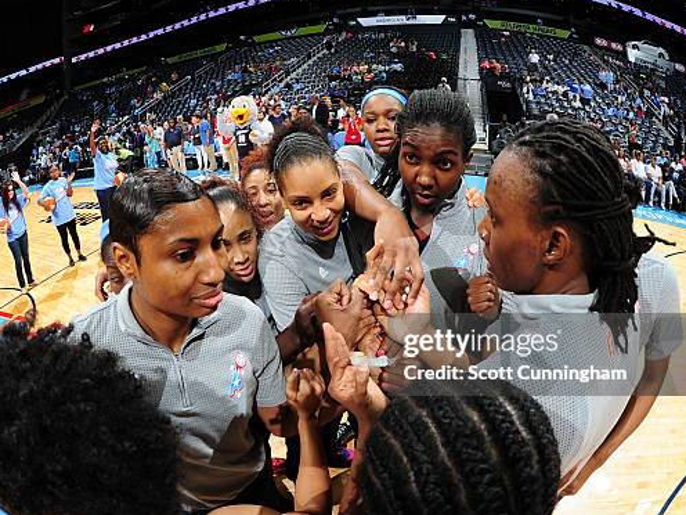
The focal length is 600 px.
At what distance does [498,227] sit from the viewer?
4.60 ft

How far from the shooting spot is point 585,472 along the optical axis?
5.84 feet

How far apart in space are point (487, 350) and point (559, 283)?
285 mm

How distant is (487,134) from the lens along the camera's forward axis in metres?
10.7

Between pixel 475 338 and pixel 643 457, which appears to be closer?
pixel 475 338

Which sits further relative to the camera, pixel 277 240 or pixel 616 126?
pixel 616 126

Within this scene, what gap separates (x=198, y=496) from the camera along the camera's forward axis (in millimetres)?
1582

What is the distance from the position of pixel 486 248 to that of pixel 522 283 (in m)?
0.14

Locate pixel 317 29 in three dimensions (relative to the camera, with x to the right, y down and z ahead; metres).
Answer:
(-0.63, -5.51, 14.67)

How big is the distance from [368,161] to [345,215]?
55 cm

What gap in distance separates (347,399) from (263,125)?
900 cm

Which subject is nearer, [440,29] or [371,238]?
[371,238]

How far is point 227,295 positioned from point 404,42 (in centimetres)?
1358

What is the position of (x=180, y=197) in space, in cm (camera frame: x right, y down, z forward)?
(-39, -14, 144)

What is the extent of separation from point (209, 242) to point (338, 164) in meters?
1.03

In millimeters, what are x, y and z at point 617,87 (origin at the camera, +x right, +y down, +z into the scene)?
(4853, -3002, 11006)

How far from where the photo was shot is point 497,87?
1188 cm

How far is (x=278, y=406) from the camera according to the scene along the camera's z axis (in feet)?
5.51

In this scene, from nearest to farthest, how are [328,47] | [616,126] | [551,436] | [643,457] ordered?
[551,436]
[643,457]
[616,126]
[328,47]

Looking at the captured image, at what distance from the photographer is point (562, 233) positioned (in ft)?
4.38

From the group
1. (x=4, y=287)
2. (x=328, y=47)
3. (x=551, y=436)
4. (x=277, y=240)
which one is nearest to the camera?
(x=551, y=436)

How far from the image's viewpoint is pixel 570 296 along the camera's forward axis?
52.4 inches

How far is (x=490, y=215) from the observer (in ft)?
4.74
